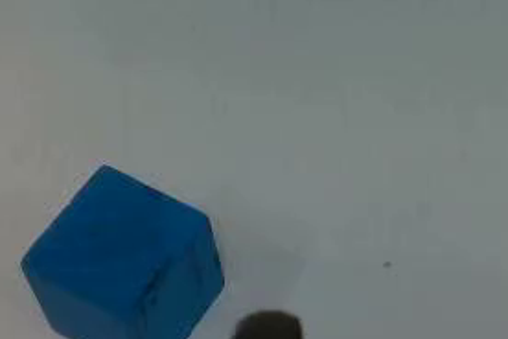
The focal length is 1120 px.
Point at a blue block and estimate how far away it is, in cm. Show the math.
Location: (126, 271)
Opposite edges: (58, 220), (197, 322)
Size in pixels = √((197 − 58)² + (322 − 220)²) = 172 px
True size ≈ 6.6 cm
Depth = focal length × true size / size in pixels = 1120 × 6.6 / 172 = 43.0 cm
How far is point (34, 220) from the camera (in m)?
0.468
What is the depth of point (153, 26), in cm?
53.8
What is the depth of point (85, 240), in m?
0.403
